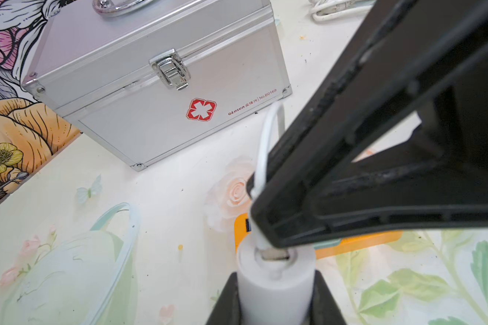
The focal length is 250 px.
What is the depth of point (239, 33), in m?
0.27
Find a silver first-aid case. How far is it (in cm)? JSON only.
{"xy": [158, 60], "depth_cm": 25.9}
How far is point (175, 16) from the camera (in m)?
0.24
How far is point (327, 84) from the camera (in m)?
0.07
